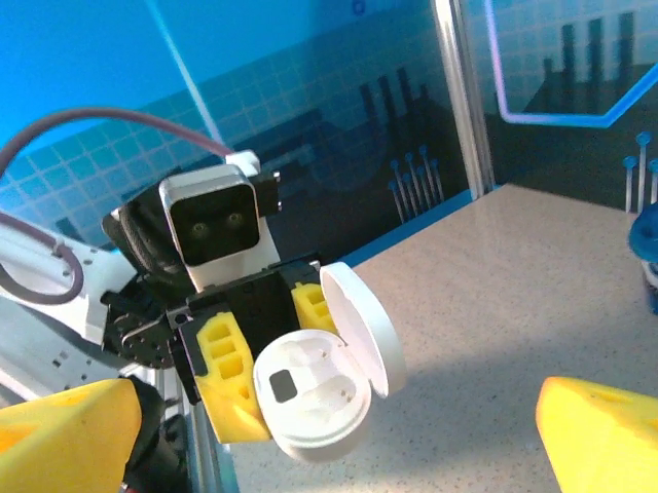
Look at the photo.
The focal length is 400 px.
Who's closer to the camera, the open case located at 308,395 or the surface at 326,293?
the open case located at 308,395
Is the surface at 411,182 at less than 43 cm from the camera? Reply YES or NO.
NO
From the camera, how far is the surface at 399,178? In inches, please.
about 33.9 in
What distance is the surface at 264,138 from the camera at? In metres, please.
about 0.726 m
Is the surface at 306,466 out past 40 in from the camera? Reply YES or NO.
NO
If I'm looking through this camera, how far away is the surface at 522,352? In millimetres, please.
about 484 mm
